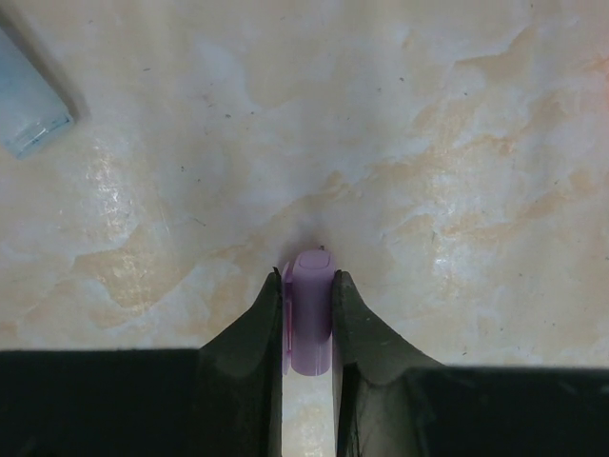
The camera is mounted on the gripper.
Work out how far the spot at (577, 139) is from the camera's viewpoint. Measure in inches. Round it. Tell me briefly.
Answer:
Close to 6in.
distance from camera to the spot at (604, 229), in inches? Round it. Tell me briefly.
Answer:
Estimated at 6in.
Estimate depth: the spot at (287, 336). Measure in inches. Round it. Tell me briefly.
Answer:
About 5in.
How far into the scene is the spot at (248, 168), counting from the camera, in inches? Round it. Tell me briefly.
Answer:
I'd estimate 6in.
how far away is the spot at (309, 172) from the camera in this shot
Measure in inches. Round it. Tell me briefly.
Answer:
The depth is 6in.
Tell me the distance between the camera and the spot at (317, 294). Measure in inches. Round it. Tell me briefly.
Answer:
5in or so.
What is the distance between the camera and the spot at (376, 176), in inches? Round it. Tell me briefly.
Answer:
That's 6in.
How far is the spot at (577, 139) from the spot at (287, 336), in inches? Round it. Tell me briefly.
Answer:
Estimated: 5in.
